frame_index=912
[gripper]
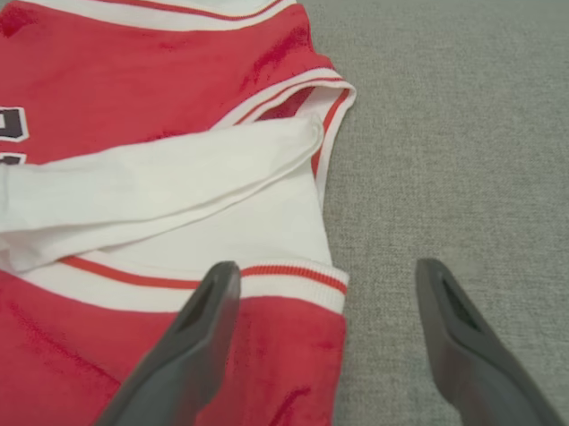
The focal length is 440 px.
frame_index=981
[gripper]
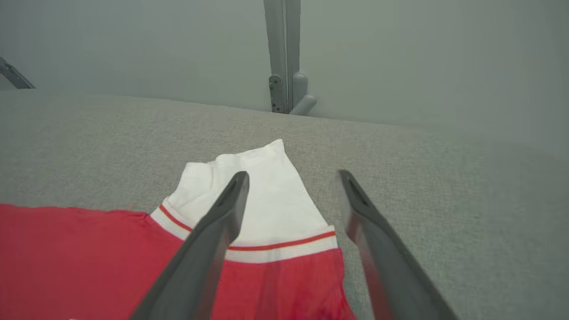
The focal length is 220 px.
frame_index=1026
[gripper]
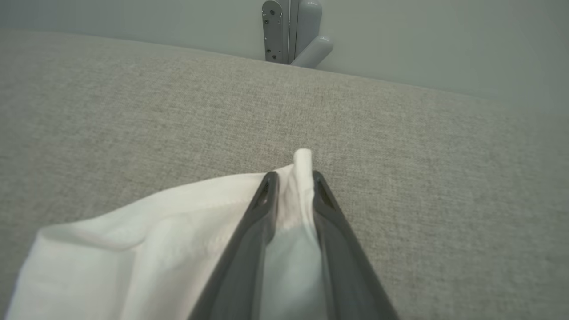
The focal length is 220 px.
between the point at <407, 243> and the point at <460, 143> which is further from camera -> The point at <460, 143>, it's more distant.
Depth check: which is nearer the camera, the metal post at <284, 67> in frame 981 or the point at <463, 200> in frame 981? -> The point at <463, 200> in frame 981 sits closer.
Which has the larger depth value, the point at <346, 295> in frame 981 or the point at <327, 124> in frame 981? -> It would be the point at <327, 124> in frame 981.
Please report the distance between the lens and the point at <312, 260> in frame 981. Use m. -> Maybe 0.18 m.
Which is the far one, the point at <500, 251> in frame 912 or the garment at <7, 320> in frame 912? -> The point at <500, 251> in frame 912 is further.
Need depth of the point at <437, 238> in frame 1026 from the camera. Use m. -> Its depth is about 0.10 m.
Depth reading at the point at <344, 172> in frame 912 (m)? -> Depth: 0.19 m.
